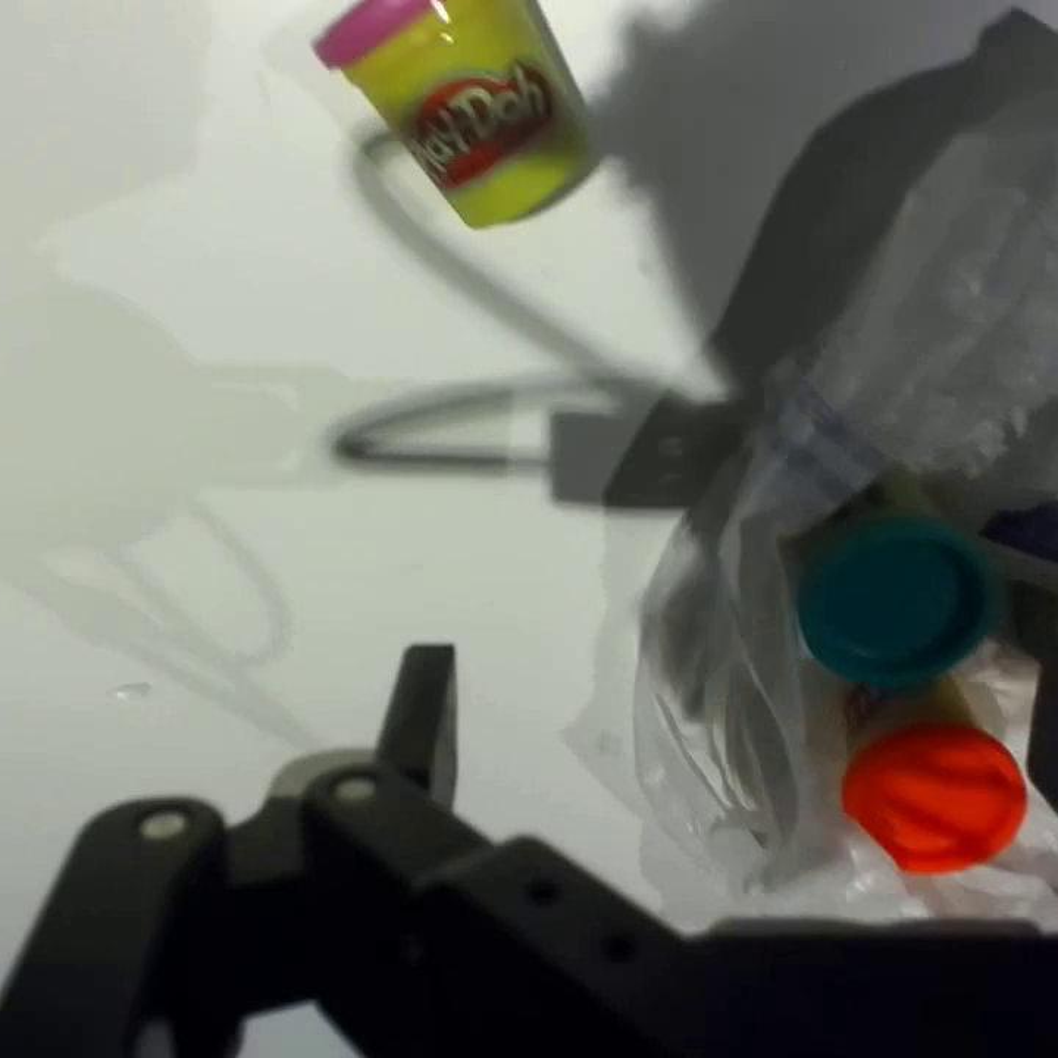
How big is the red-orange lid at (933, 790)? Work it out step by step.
Real size ≈ 5.2 cm
Edge pixels: (872, 729), (997, 854)
Size in pixels = √((997 - 872)² + (854 - 729)²) = 177 px
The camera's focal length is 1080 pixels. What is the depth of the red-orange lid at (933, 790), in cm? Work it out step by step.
Depth = focal length × real size / size in pixels = 1080 × 5.2 / 177 = 31.7 cm
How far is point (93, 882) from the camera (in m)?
0.099
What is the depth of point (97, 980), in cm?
8.7
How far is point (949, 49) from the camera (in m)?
0.271
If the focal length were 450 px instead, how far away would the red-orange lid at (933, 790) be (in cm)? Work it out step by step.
Depth = focal length × real size / size in pixels = 450 × 5.2 / 177 = 13.2 cm
